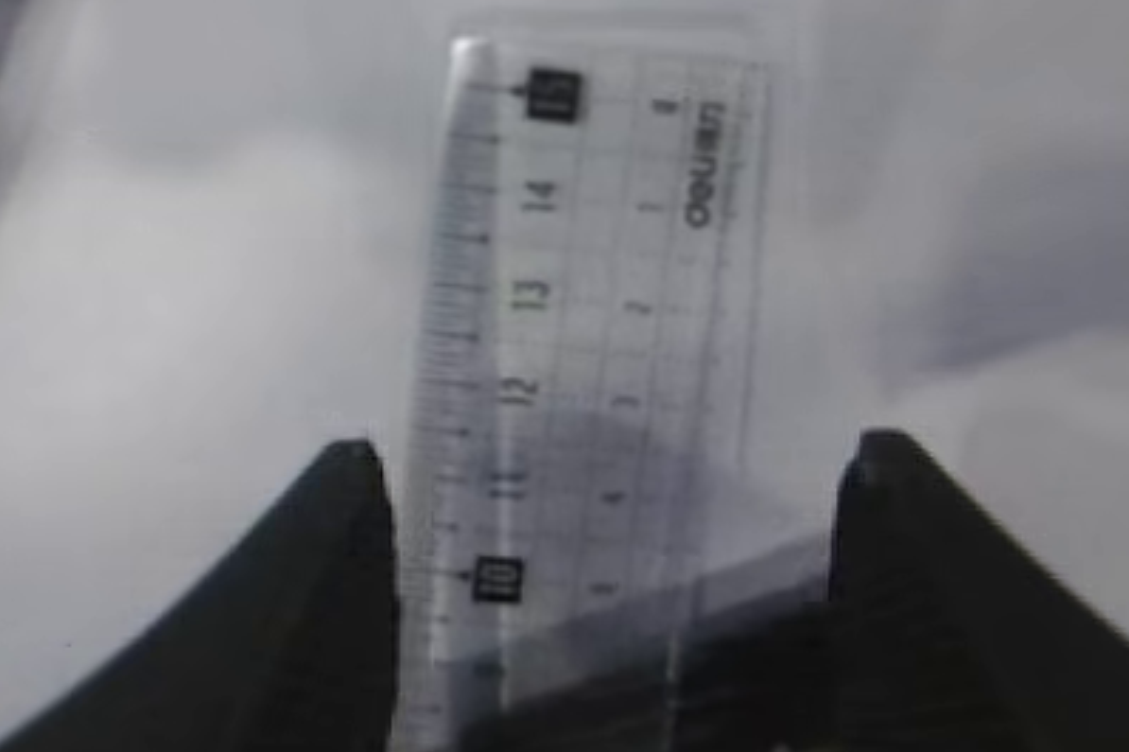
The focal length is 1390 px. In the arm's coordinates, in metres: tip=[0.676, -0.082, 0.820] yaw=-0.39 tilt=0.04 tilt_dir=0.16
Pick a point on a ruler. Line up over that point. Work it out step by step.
Ruler: at (588, 330)
Going straight down, the gripper lands at: (595, 337)
Offset right in the picture: about 0.000 m
Offset up in the picture: about 0.001 m
Picture right, in the arm's axes = (cos(yaw), sin(yaw)) = (cos(-0.39), sin(-0.39)) = (0.925, -0.380)
Picture up, in the arm's axes = (-sin(yaw), cos(yaw)) = (0.380, 0.925)
Move = offset right * picture right + offset up * picture up = 0.000 * (0.925, -0.380) + 0.001 * (0.380, 0.925) = (0.000, 0.001) m
Target = tip + move = (0.676, -0.082) + (0.000, 0.001) = (0.676, -0.081) m
Distance to move = sqrt(0.000^2 + 0.001^2) = 0.001 m
Already lined up (within 0.02 m)? 0.001 < 0.02, so yes
